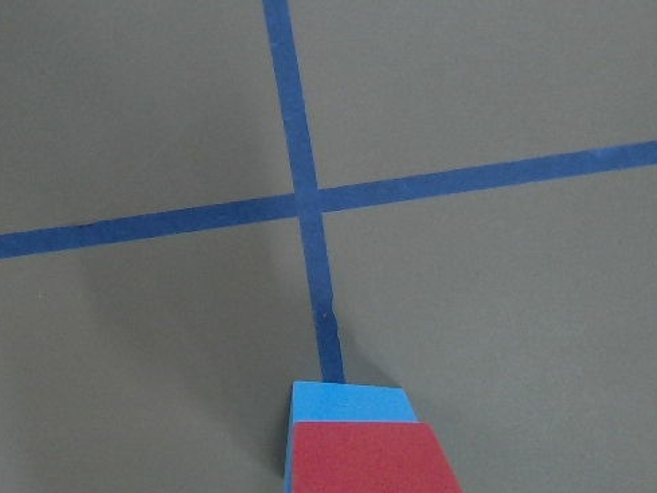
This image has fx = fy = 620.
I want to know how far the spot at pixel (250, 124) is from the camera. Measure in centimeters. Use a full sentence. The spot at pixel (250, 124) lies at roughly 25.9 centimeters from the camera.
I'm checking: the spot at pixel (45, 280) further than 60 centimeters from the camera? nope
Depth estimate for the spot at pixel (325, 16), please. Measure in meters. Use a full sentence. Looking through the camera, the spot at pixel (325, 16) is about 0.254 meters away.
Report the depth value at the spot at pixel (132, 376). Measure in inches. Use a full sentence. In camera coordinates, the spot at pixel (132, 376) has a depth of 10.8 inches.
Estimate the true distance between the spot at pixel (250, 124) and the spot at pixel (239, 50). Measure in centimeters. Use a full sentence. The spot at pixel (250, 124) and the spot at pixel (239, 50) sit about 3.0 centimeters from each other.
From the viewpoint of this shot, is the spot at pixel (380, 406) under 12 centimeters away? nope
